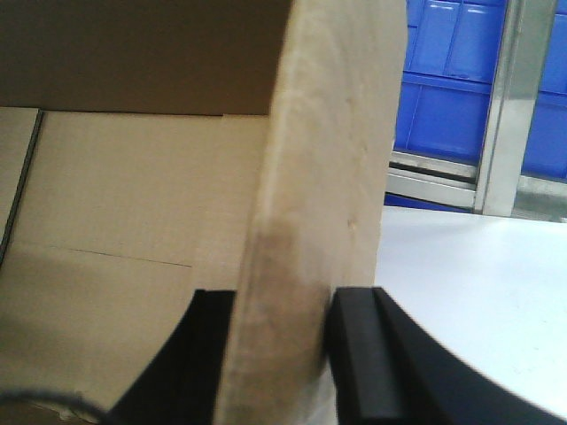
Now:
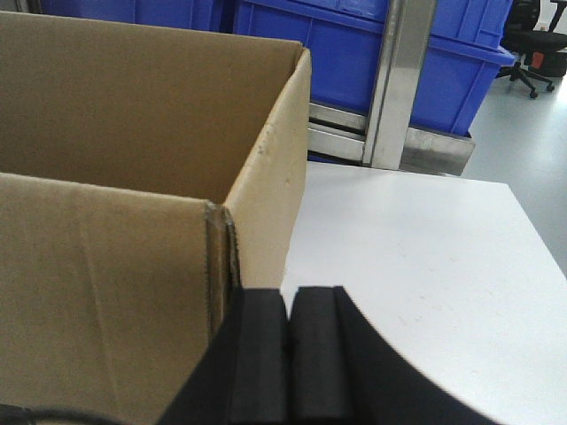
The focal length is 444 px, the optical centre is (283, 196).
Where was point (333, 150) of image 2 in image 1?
[444, 199]
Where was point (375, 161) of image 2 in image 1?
[486, 208]
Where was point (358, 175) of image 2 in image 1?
[470, 223]
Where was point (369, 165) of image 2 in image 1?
[481, 211]
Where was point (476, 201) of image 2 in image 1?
out of view
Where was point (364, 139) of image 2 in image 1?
[475, 186]
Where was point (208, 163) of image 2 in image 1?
hidden
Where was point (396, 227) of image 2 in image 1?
[510, 278]
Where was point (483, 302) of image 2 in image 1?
out of view
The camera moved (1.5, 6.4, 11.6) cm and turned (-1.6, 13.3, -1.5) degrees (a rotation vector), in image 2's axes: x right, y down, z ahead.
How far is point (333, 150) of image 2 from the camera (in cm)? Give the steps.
Match in image 1: (444, 199)
Lens distortion: small
Without the rotation = (444, 199) rotated by (1.6, -13.3, 1.5) degrees = (335, 189)
Disparity in y = 189 - 150 = 39 px
Pixels from centre = 189 - 196 = -7 px
Depth = (focal length * move down - pixels from centre * move ahead) / disparity = (444 * 6.4 - (-7) * 11.6) / 39 = (2841.6 - (-81.2)) / 39 = 2922.8 / 39 = 74.9 cm
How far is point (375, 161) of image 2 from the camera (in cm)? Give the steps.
Match in image 1: (486, 208)
Lens distortion: small
Without the rotation = (486, 208) rotated by (1.6, -13.3, 1.5) degrees = (371, 199)
Disparity in y = 199 - 161 = 38 px
Pixels from centre = 199 - 196 = 3 px
Depth = (focal length * move down - pixels from centre * move ahead) / disparity = (444 * 6.4 - 3 * 11.6) / 38 = (2841.6 - 34.8) / 38 = 2806.8 / 38 = 73.9 cm
